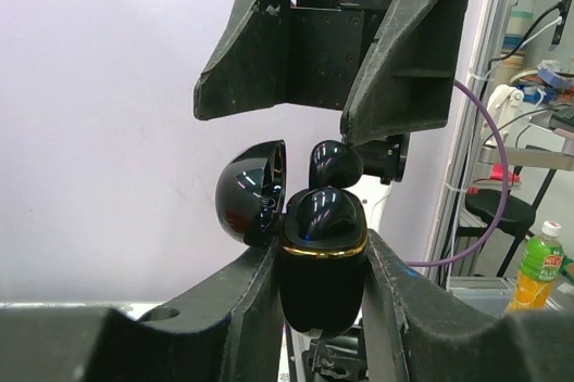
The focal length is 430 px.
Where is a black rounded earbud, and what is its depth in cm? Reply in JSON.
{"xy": [334, 163], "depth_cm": 13.8}
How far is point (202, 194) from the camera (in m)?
0.752
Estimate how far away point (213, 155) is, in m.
0.729
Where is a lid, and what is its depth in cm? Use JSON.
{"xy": [551, 229], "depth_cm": 74.0}
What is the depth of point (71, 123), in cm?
67.3
